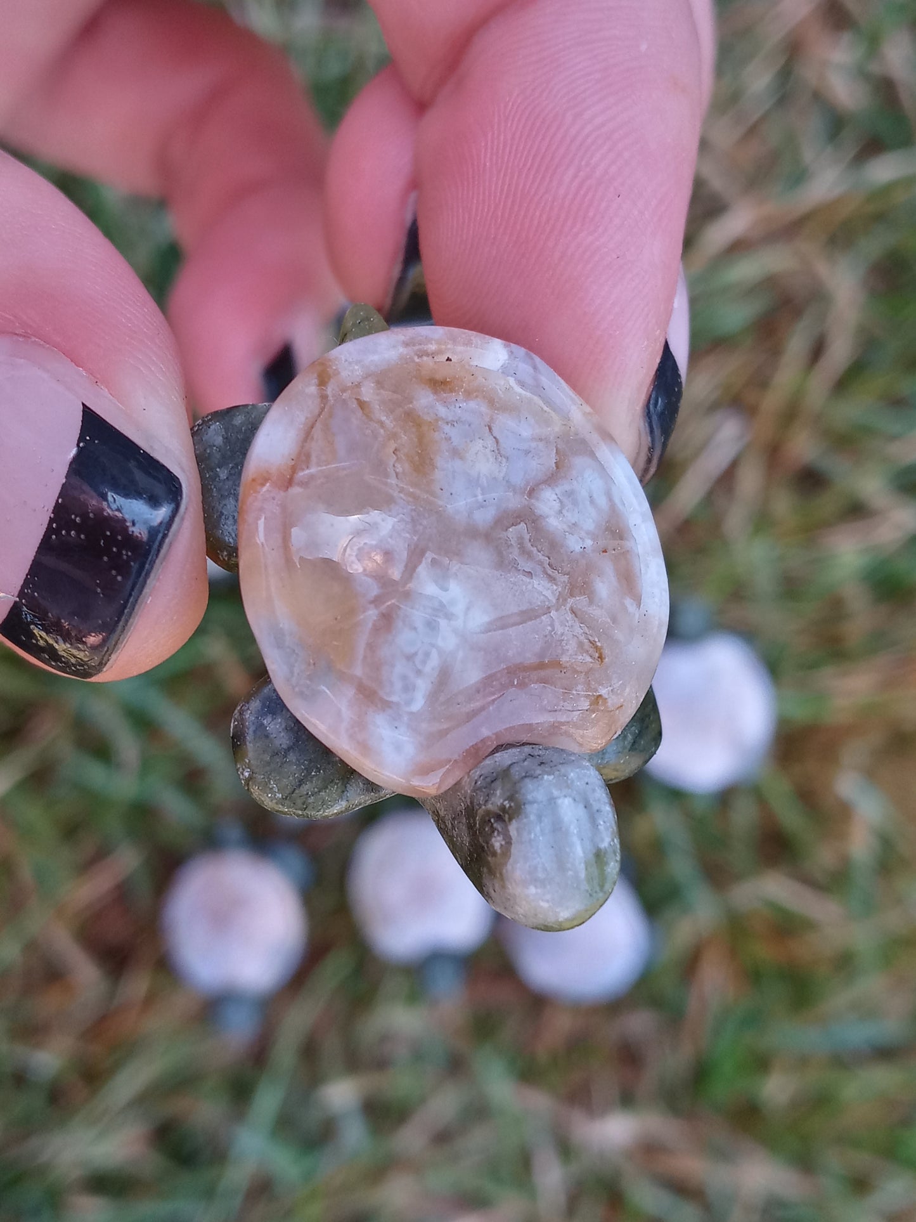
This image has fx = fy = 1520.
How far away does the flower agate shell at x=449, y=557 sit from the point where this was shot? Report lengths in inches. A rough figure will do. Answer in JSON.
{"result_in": 3}
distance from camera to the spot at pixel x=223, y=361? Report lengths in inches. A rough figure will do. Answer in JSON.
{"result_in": 5}
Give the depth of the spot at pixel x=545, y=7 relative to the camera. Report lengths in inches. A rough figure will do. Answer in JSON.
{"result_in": 4}
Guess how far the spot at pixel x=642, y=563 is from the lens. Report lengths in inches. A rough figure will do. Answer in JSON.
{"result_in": 4}
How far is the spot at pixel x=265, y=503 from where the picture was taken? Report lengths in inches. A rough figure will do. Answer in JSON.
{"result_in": 3}
